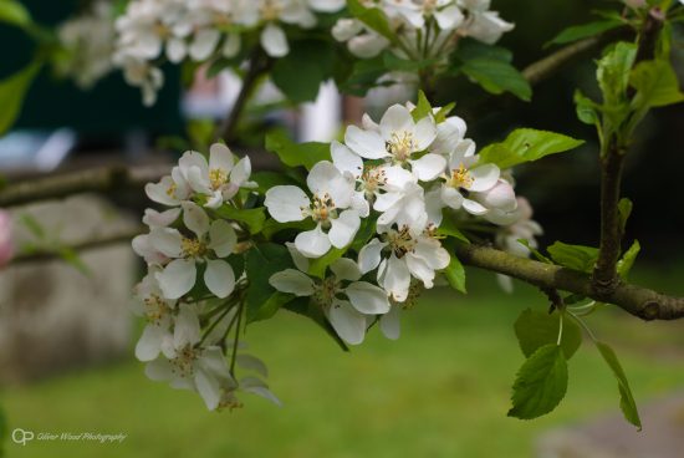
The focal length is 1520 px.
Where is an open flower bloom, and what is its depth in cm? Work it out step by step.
Position in the image: (337, 295)
Endpoints: (276, 273), (386, 313)
Span in pixels = √((386 - 276)² + (313 - 273)²) = 117 px
Actual span ≈ 4.2 cm
Depth = focal length × actual span / span in pixels = 1520 × 4.2 / 117 = 54.6 cm
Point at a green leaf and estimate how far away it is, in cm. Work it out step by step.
Position in the image: (526, 147)
Endpoints: (480, 156), (583, 141)
Span in pixels = √((583 - 480)² + (156 - 141)²) = 104 px
Actual span ≈ 3.9 cm
Depth = focal length × actual span / span in pixels = 1520 × 3.9 / 104 = 57.0 cm
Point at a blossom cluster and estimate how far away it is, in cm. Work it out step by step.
Position in the image: (327, 250)
Endpoints: (137, 310), (506, 172)
Span in pixels = √((506 - 137)² + (310 - 172)²) = 394 px
Actual span ≈ 14.4 cm
Depth = focal length × actual span / span in pixels = 1520 × 14.4 / 394 = 55.6 cm
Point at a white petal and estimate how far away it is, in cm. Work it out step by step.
Position in the image: (292, 283)
Endpoints: (270, 278), (312, 286)
Span in pixels = √((312 - 270)² + (286 - 278)²) = 43 px
Actual span ≈ 1.5 cm
Depth = focal length × actual span / span in pixels = 1520 × 1.5 / 43 = 53.0 cm
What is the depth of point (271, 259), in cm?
55.1
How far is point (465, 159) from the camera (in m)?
0.562
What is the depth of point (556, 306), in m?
0.566
